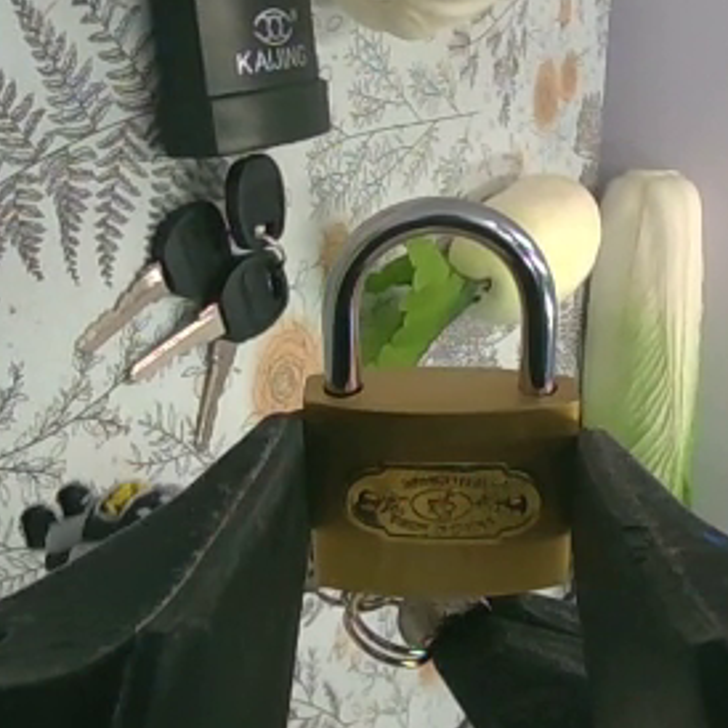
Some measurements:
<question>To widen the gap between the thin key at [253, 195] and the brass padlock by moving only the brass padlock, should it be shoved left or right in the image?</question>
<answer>Right.</answer>
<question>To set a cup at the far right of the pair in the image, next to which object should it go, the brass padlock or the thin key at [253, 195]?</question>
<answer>The brass padlock.</answer>
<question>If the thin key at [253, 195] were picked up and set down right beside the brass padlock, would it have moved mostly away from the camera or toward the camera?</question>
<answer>Toward the camera.</answer>
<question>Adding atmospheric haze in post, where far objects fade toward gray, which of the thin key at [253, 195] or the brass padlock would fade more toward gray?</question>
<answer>The thin key.</answer>
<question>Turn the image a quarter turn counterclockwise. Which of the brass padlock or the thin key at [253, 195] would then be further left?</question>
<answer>The thin key.</answer>
